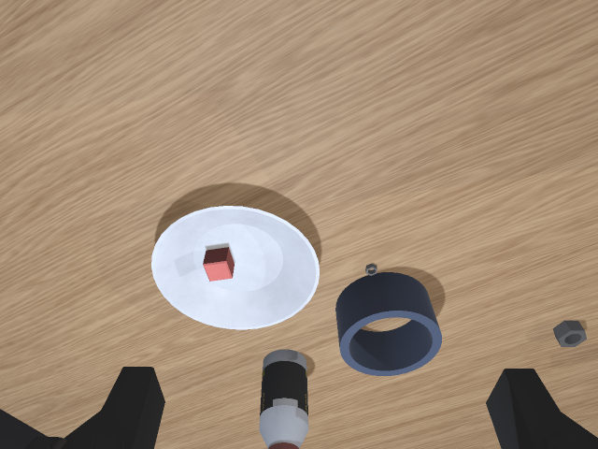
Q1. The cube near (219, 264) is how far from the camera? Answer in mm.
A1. 384 millimetres

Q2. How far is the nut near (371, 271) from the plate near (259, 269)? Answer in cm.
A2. 10.4 centimetres

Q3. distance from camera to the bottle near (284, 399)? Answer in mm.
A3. 443 millimetres

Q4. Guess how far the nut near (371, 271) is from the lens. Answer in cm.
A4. 42.2 centimetres

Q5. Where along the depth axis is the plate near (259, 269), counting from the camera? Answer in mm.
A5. 416 millimetres

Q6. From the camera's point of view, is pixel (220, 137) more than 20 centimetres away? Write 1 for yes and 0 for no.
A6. 1

